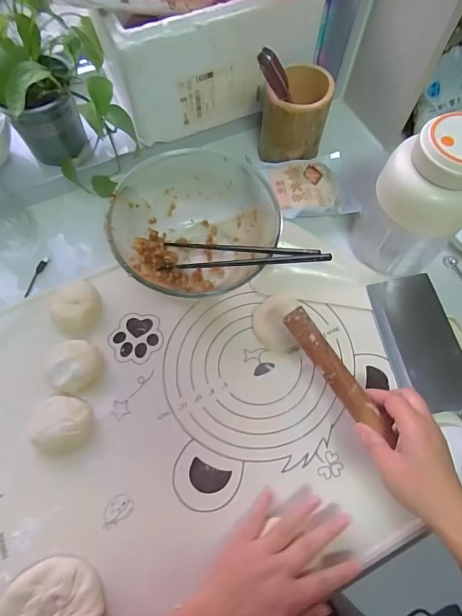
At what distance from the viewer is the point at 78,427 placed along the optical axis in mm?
441

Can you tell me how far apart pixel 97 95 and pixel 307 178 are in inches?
11.54

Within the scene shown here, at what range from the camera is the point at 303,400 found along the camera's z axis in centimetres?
47.0

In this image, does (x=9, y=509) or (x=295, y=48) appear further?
(x=295, y=48)

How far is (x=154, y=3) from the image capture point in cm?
46.1

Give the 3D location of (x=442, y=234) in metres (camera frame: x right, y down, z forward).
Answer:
(0.255, -0.089, 0.471)

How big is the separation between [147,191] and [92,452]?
331 mm

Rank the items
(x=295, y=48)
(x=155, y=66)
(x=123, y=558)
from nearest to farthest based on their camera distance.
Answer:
(x=123, y=558) → (x=155, y=66) → (x=295, y=48)

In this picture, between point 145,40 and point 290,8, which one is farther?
point 290,8

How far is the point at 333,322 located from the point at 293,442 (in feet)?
0.53

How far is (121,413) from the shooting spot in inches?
18.23

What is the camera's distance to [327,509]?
425 mm

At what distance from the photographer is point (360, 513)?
0.42 meters

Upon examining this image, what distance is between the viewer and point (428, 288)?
0.52 metres

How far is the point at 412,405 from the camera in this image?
0.38m

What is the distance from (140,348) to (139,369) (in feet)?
0.09

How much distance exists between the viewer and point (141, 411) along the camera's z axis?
466 millimetres

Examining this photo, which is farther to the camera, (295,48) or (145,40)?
(295,48)

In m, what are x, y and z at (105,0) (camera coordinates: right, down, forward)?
(-0.141, -0.345, 0.438)

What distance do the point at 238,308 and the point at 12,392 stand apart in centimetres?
29.7

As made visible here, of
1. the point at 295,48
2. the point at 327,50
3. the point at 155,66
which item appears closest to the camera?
the point at 155,66

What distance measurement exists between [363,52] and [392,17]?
60 mm

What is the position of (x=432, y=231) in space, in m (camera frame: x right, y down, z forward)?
(0.240, -0.091, 0.465)
